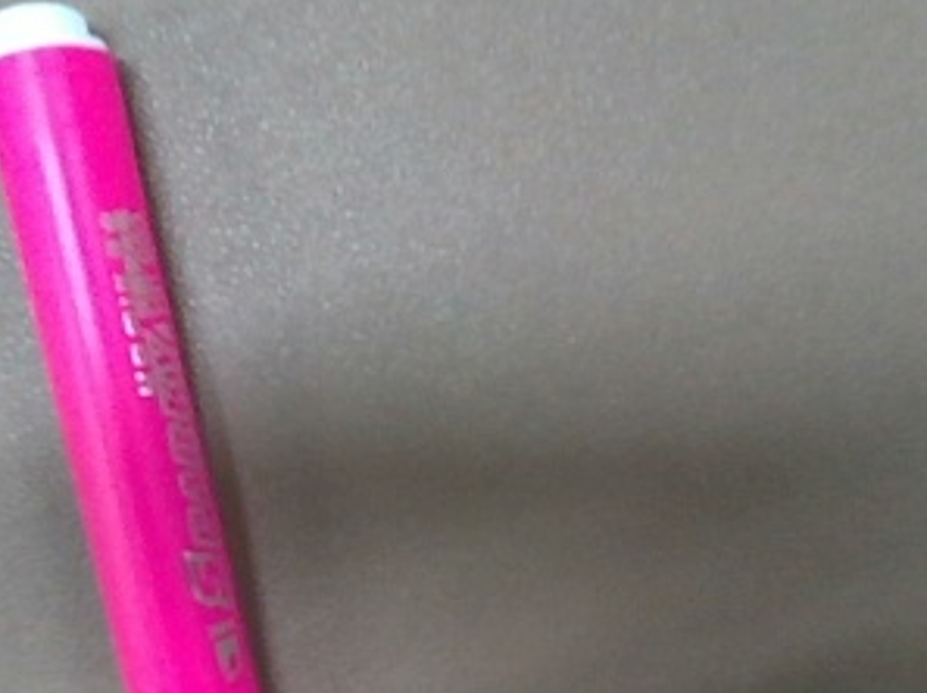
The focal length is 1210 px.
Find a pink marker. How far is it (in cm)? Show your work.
Pixel: (45, 73)
Edge pixels: (99, 571), (223, 541)
Size in pixels = √((223 − 99)² + (571 − 541)²) = 128 px
Physical size ≈ 1.4 cm
Depth = focal length × physical size / size in pixels = 1210 × 1.4 / 128 = 13.2 cm
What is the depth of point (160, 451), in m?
0.133
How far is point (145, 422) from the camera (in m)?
0.133
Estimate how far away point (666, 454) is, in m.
0.142
